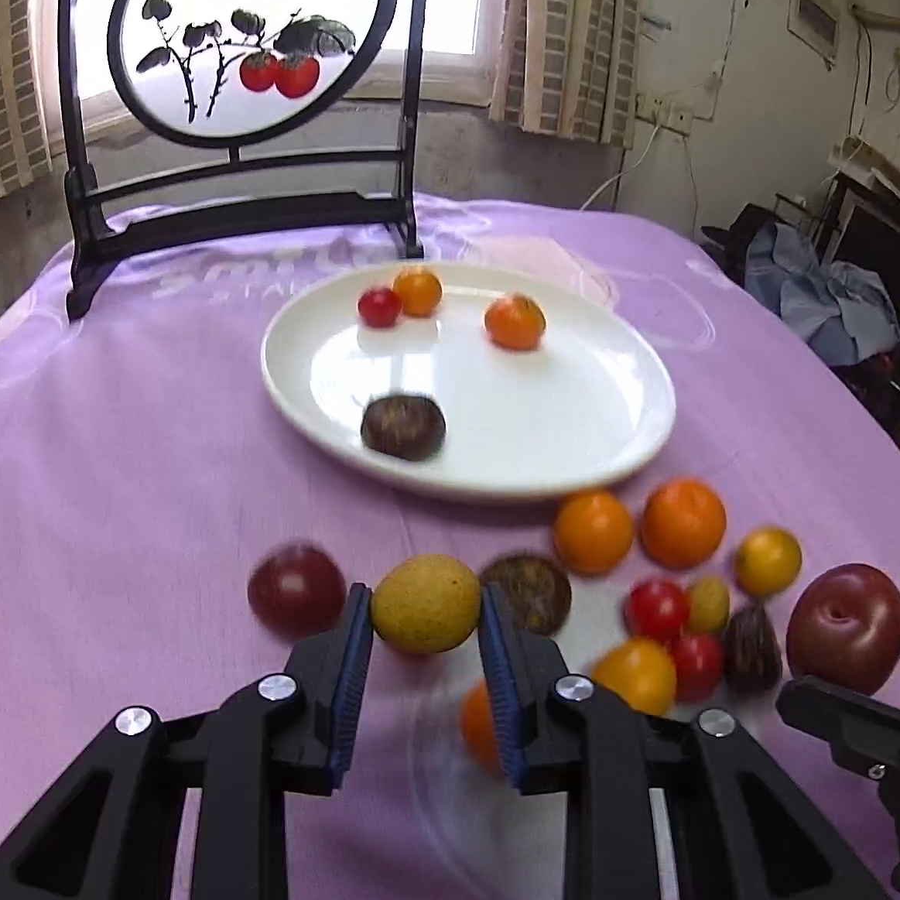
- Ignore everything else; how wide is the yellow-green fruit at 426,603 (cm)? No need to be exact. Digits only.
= 3
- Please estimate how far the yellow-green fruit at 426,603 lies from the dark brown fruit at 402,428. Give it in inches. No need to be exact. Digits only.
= 5
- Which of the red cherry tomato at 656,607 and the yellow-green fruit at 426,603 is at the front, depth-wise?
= yellow-green fruit
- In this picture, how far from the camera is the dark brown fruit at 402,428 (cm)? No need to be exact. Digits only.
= 23
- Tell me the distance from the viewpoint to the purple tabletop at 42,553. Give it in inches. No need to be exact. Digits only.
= 7
